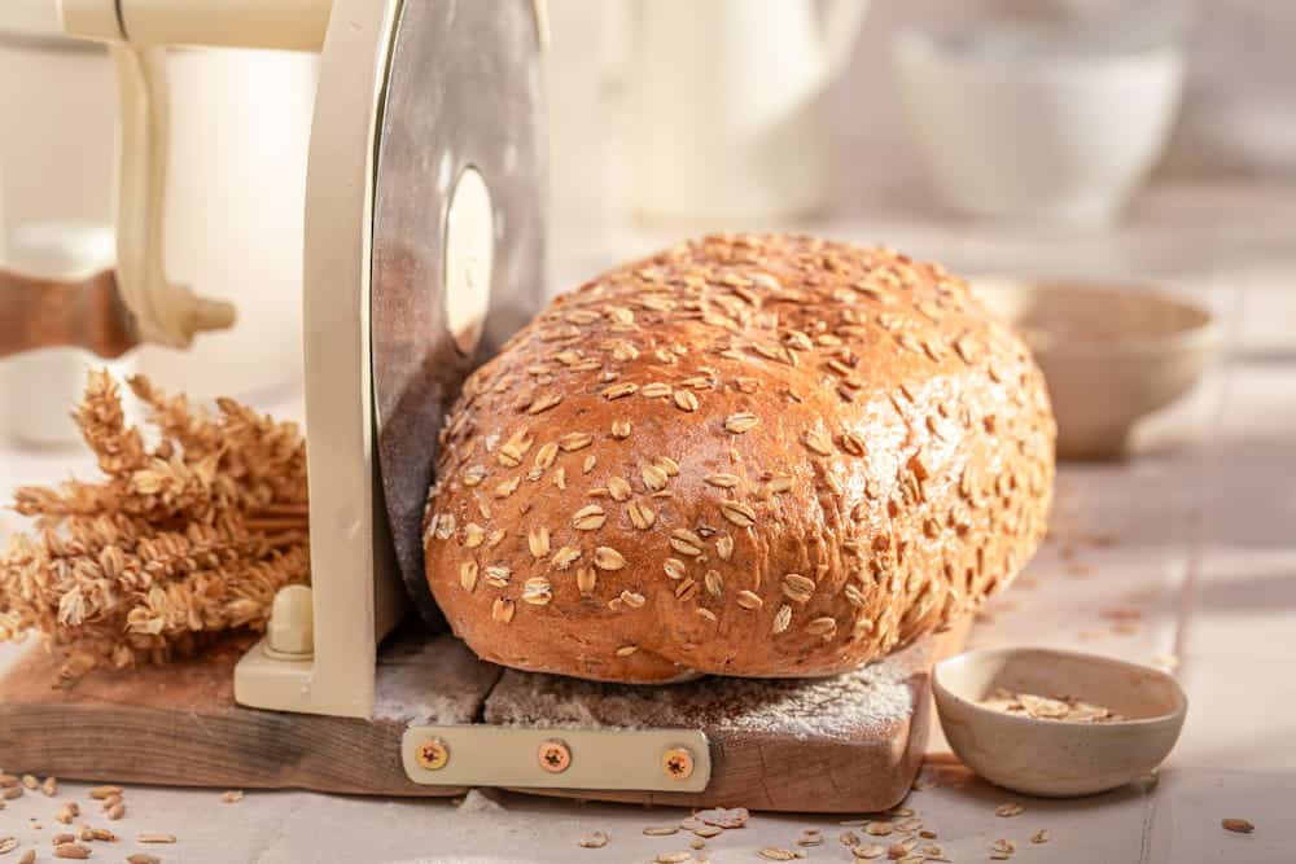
Distance of the small ceramic bowl at 1056,738 from the lens?
1) 0.409 meters
2) 0.835 meters
3) 0.098 meters
4) 0.200 meters
=> 2)
Which is closer: point 948,131, point 433,205?
1) point 948,131
2) point 433,205
=> 2)
Measure how far the small ceramic bowl at 1056,738 and the loaf of bread at 741,469 are from each other.
1) 0.126 meters
2) 0.528 meters
3) 0.258 meters
=> 1)
From where the camera is, is the large ceramic bowl at 1037,121 the more distant one compared to the loaf of bread at 741,469?
1) Yes
2) No
=> 1)
please estimate depth for point 1073,672
1) 1.714 meters
2) 0.888 meters
=> 2)
Depth estimate for point 73,60, please.
1) 2.140 meters
2) 1.213 meters
3) 3.776 meters
=> 2)
